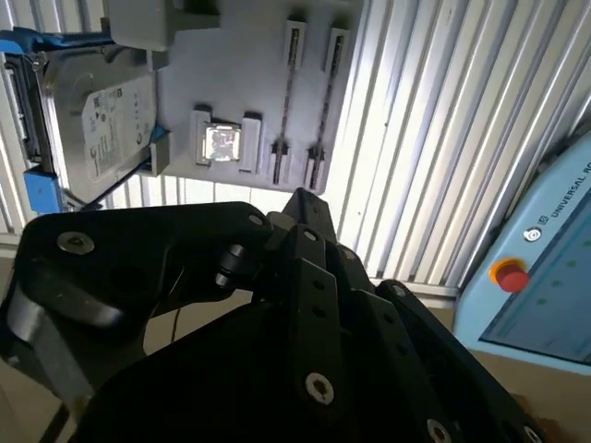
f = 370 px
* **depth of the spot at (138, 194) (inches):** 15.5
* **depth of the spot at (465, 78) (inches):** 13.0
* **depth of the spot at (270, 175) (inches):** 14.2
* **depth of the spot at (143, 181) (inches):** 15.2
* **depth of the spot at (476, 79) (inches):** 13.0
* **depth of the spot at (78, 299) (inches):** 2.5
